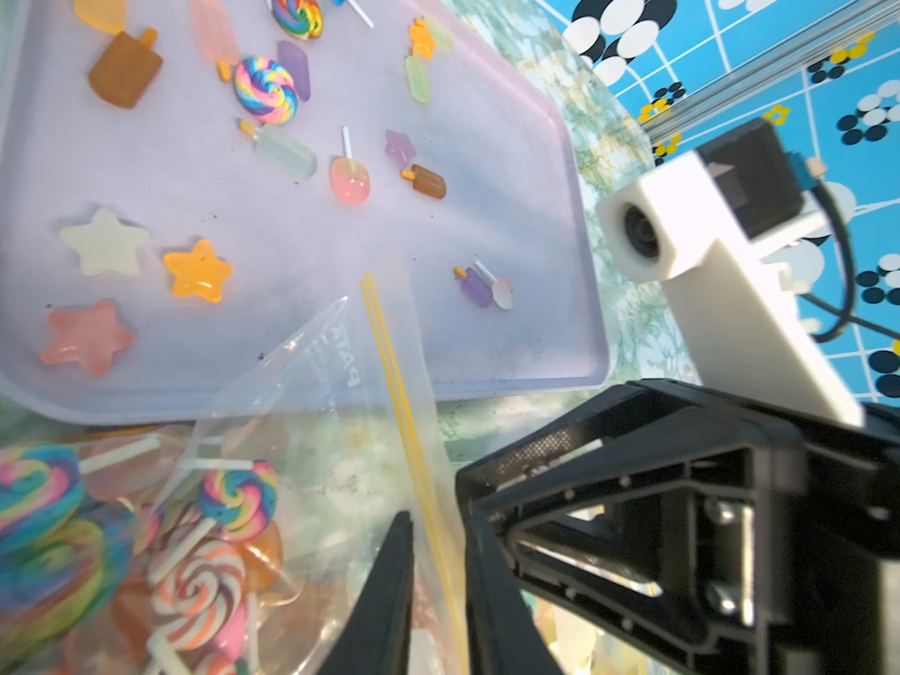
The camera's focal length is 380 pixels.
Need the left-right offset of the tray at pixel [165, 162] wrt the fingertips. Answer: 4.1 inches to the left
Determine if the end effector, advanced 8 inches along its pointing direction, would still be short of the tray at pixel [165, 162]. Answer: no
